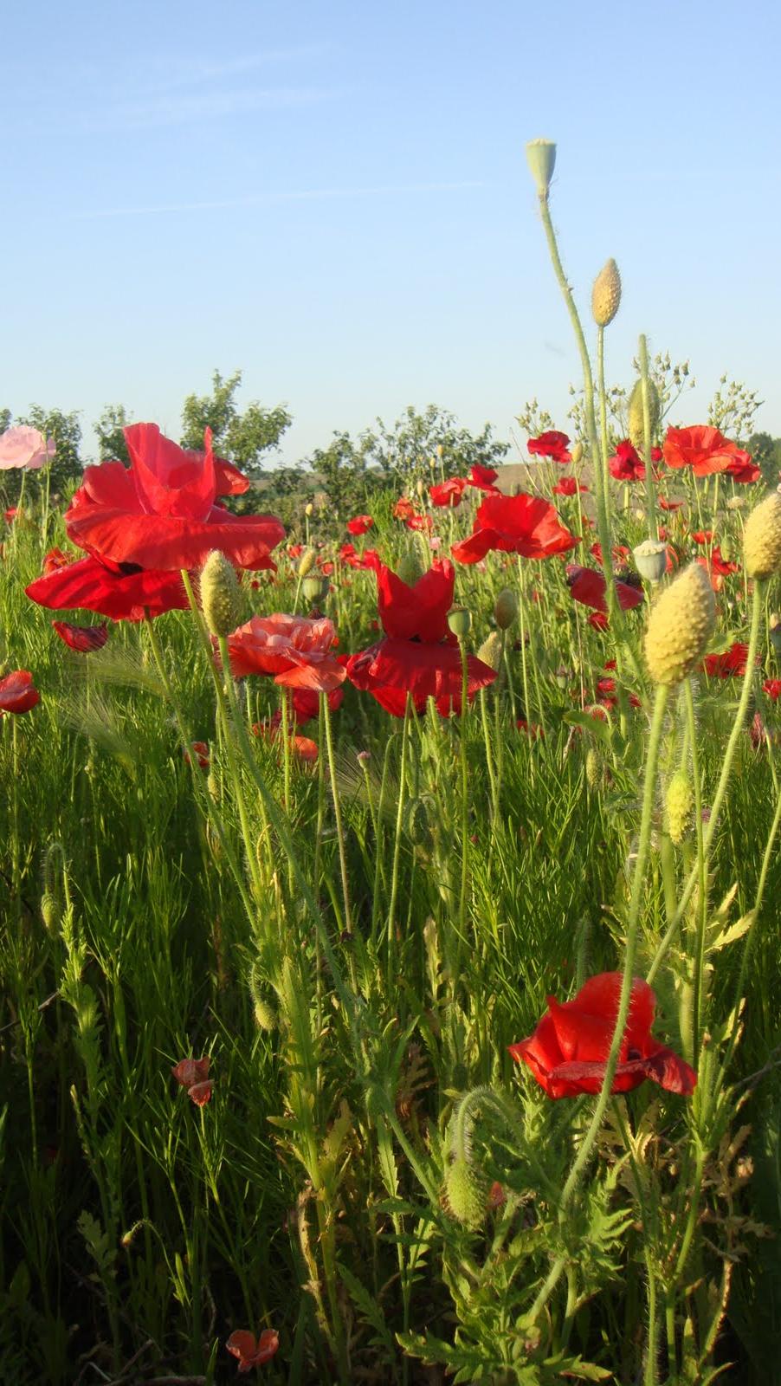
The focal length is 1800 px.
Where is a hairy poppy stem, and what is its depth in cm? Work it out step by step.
Pixel: (720, 786)
Edge pixels: (651, 983), (762, 584)
Apparent size = sqrt((762 - 651)**2 + (983 - 584)**2) = 414 px
Physical size ~ 9.3 cm
Depth = focal length * physical size / apparent size = 1800 * 9.3 / 414 = 40.4 cm
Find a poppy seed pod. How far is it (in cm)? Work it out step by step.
Pixel: (680, 627)
Edge pixels: (662, 683), (700, 566)
Apparent size = sqrt((700 - 662)**2 + (683 - 566)**2) = 123 px
Physical size ~ 2.4 cm
Depth = focal length * physical size / apparent size = 1800 * 2.4 / 123 = 35.1 cm
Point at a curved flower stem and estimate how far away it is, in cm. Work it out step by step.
Pixel: (632, 947)
Edge pixels: (561, 1209), (665, 689)
Apparent size = sqrt((665 - 561)**2 + (1209 - 689)**2) = 530 px
Physical size ~ 10.3 cm
Depth = focal length * physical size / apparent size = 1800 * 10.3 / 530 = 35.0 cm
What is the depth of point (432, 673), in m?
0.538
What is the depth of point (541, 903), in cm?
51.3
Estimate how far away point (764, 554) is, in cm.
42.4
